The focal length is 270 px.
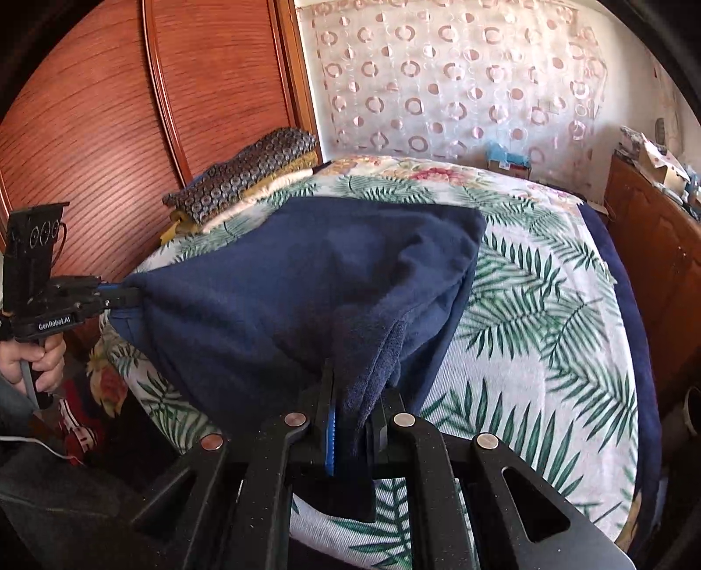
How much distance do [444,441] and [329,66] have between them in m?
2.51

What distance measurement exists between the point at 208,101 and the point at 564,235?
1.18m

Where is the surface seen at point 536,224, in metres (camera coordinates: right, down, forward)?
(0.262, -0.107, 0.305)

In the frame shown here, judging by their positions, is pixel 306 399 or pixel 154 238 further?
pixel 154 238

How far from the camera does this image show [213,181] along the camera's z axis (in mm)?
433

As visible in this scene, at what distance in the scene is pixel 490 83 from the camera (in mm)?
1233

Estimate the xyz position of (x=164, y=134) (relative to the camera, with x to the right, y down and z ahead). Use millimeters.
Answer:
(-627, -580, 679)

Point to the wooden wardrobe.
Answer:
(131, 110)

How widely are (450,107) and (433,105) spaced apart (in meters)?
0.12

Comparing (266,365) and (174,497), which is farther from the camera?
(266,365)

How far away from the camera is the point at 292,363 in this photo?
16.8 cm

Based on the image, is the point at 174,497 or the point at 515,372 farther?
the point at 515,372

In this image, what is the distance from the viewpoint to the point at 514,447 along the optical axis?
5.20 inches

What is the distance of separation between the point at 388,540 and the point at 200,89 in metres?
1.24

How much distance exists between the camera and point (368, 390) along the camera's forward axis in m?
0.10

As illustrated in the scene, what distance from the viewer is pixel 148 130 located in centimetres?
61.7

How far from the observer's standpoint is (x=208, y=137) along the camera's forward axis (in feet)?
2.77

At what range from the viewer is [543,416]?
14.0cm
